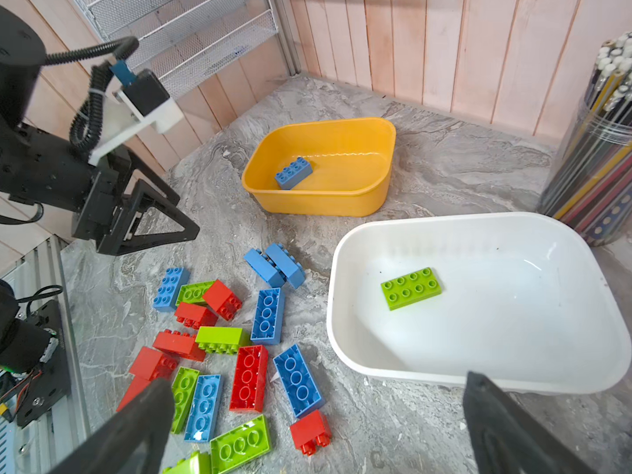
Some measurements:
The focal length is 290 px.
Prompt: Which direction, right or left, do you sweep the lime green brick at pixel [215, 338] to get it farther from the gripper, as the camera sees it?
Response: left

Prompt: Which half of the picture would contain the lime green brick at pixel [215, 338], right or left, after a flip that keeps the top and bottom edges where they are?
Response: right

